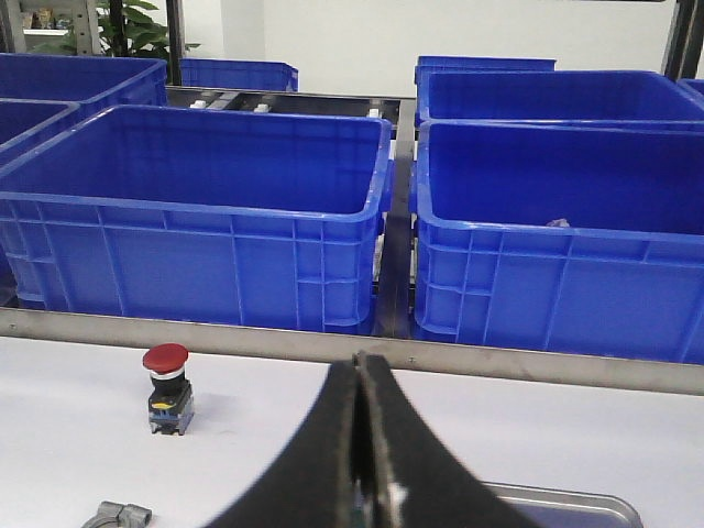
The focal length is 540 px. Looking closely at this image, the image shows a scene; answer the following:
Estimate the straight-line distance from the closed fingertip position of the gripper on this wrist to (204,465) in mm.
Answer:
394

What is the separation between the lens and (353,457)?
8.1cm

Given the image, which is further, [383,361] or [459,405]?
[459,405]

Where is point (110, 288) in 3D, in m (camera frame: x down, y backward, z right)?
(0.041, -0.608, -0.266)

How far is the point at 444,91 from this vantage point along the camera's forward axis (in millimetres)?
1030

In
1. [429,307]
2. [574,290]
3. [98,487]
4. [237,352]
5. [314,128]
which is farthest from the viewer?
[314,128]

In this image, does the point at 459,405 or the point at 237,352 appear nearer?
the point at 459,405

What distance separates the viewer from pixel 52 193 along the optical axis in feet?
2.221

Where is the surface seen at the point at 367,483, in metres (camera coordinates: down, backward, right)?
(0.039, -0.091, 0.003)

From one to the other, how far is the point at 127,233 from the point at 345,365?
51.1 cm

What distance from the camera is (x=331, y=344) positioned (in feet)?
1.948

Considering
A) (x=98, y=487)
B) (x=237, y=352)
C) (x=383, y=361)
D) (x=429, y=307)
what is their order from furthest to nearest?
(x=237, y=352), (x=429, y=307), (x=98, y=487), (x=383, y=361)

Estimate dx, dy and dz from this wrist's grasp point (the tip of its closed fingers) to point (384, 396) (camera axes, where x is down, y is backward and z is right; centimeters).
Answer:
(-0.7, 2.3, 0.3)

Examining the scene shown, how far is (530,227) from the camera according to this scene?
506mm

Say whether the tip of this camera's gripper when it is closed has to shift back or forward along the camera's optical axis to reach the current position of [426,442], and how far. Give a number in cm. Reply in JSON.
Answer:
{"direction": "back", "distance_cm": 3.6}

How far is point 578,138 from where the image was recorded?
2.437 ft

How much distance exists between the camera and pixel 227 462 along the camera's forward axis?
46.4 cm

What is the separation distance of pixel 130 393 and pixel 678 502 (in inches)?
19.57

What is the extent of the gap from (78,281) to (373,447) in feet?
1.995

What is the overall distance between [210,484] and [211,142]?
1.722 feet

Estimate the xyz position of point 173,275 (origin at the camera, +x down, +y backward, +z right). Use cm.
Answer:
(2.6, -58.8, -19.0)

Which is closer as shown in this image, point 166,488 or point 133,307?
point 166,488

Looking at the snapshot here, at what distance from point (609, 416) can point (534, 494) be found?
148 millimetres

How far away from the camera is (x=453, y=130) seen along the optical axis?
75.7cm

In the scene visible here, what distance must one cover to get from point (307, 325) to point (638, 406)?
34.5cm

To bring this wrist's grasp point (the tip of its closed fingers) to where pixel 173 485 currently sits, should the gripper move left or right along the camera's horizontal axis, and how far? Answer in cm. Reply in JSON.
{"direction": "left", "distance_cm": 14.4}

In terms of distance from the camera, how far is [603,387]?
1.863ft
